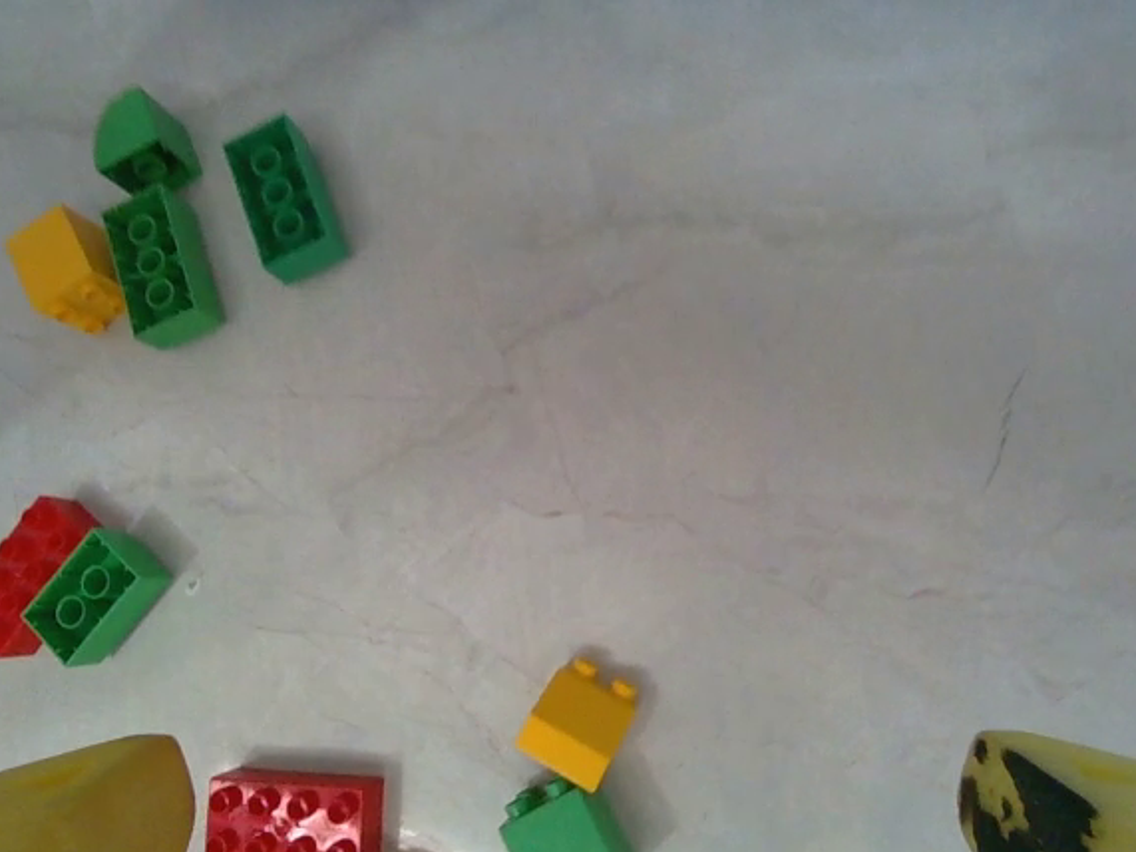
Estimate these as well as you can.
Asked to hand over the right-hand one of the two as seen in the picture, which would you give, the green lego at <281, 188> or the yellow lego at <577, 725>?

the yellow lego

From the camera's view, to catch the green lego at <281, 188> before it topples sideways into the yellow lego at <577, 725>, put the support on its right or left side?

right

